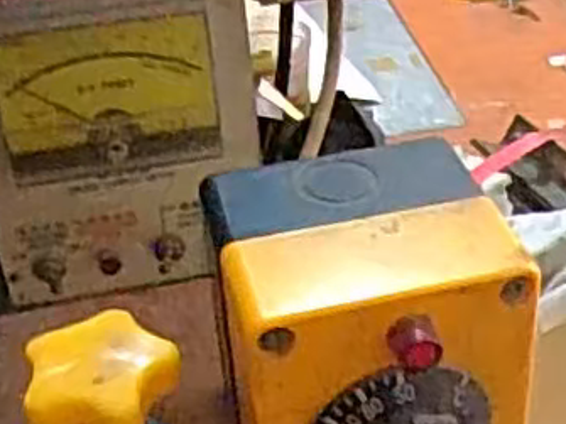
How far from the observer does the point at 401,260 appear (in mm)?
249

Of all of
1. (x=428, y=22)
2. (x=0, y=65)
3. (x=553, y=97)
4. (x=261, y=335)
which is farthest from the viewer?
(x=428, y=22)

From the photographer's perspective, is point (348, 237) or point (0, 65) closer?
point (348, 237)

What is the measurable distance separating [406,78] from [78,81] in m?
0.446

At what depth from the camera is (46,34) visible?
0.471m

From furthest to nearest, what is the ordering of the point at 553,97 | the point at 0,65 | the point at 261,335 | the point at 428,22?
the point at 428,22 > the point at 553,97 > the point at 0,65 > the point at 261,335

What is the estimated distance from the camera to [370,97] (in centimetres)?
86.2

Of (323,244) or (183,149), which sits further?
(183,149)

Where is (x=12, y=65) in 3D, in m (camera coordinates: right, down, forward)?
(-0.115, -0.063, 0.473)

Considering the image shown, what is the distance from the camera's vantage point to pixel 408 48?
0.924m

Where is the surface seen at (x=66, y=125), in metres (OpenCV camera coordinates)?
(-0.097, -0.038, 0.492)

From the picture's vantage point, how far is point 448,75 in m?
0.893

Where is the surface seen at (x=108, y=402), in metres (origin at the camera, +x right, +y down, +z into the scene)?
(-0.040, 0.044, 0.251)

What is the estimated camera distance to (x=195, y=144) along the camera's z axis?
0.510 m

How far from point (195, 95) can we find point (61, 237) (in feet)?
0.339

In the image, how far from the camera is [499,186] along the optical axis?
64.8 centimetres

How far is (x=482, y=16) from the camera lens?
3.197 ft

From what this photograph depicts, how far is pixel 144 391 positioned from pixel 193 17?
0.256m

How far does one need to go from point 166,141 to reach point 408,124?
14.13 inches

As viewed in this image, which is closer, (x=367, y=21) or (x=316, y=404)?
(x=316, y=404)

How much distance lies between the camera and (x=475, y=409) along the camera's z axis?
0.260m

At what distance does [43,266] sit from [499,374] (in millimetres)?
330

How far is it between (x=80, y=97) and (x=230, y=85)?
6.8cm
